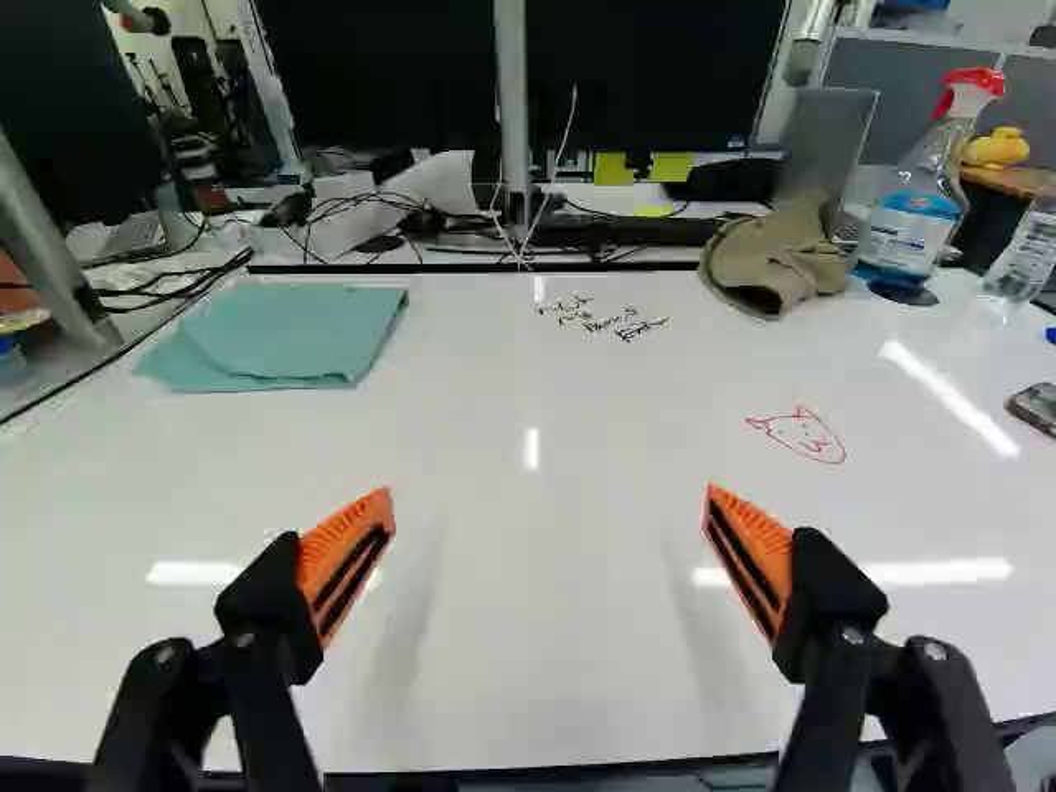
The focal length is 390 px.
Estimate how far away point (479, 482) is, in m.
0.30
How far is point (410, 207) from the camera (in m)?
0.74
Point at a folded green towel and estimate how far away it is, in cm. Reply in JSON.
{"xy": [281, 335], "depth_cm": 44.1}
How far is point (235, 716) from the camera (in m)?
0.09
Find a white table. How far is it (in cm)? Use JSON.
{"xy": [545, 660], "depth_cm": 21.0}
